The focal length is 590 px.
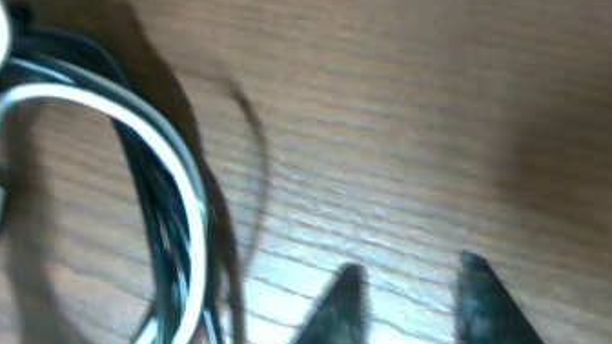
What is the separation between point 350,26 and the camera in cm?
17.1

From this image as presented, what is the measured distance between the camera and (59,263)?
0.649 feet

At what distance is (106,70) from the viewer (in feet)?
0.604

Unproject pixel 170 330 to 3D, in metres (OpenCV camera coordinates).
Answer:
(-0.035, 0.042, 0.172)

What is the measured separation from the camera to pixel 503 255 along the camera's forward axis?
156mm

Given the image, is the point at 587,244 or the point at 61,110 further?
the point at 61,110

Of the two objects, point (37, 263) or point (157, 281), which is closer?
point (157, 281)

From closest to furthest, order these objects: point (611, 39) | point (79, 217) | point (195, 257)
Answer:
1. point (611, 39)
2. point (195, 257)
3. point (79, 217)

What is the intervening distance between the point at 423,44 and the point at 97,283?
0.397ft

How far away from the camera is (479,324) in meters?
0.080

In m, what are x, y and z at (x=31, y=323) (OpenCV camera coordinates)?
(-0.082, 0.045, 0.200)

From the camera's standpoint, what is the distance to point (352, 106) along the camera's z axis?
6.69 inches

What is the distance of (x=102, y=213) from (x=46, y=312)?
0.034 metres

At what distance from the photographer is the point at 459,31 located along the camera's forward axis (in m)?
0.161

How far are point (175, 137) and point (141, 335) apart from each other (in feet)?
0.182

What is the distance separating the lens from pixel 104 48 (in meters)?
0.191

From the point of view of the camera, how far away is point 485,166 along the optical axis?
0.519 ft

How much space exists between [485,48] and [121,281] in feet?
0.420

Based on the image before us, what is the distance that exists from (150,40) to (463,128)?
0.101 m

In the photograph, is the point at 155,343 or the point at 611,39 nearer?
the point at 611,39

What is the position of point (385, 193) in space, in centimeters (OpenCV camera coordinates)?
(2.3, 0.6, 16.7)

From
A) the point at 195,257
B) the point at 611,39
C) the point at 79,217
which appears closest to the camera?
the point at 611,39
